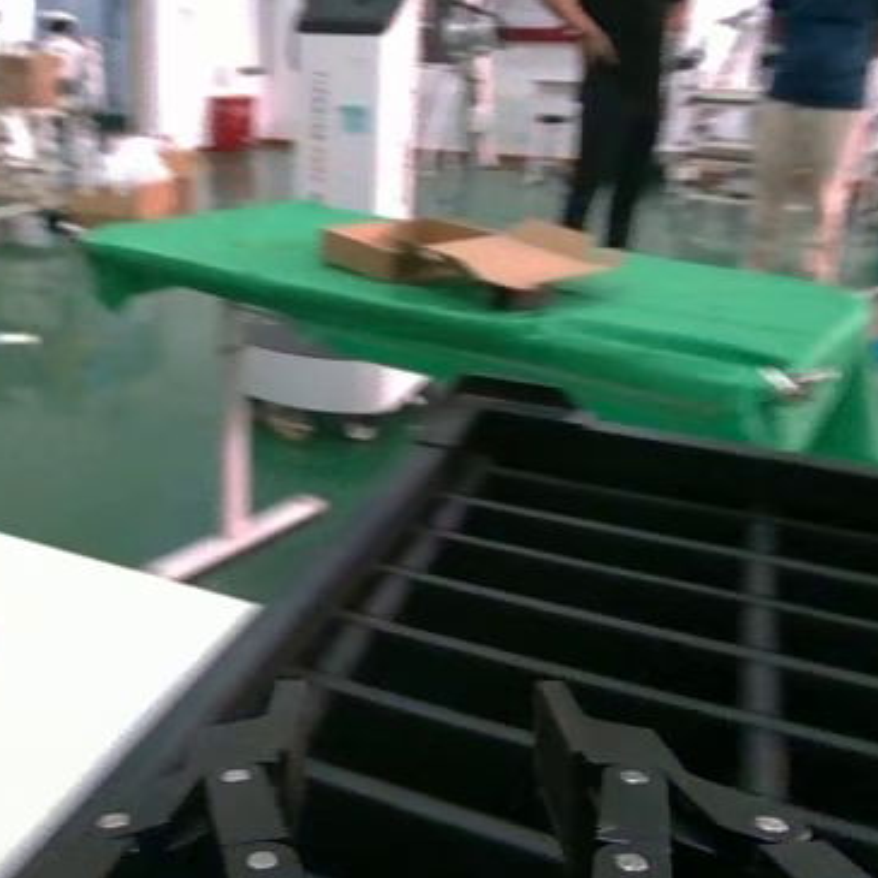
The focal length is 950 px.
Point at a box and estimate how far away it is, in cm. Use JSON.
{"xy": [520, 260], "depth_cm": 133.0}
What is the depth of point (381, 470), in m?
2.393
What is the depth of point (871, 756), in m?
0.291
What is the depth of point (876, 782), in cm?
29.2
